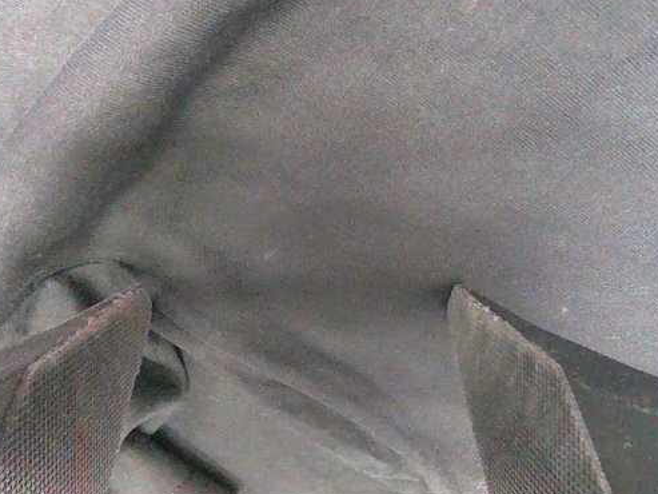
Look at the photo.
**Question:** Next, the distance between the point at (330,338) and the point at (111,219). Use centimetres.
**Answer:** 7.6

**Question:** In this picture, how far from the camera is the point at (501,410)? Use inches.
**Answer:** 4.4

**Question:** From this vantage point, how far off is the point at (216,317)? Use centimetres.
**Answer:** 17.0

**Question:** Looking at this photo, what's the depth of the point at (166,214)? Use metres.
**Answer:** 0.149

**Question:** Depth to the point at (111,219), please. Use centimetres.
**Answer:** 14.9

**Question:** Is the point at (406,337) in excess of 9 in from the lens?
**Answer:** no

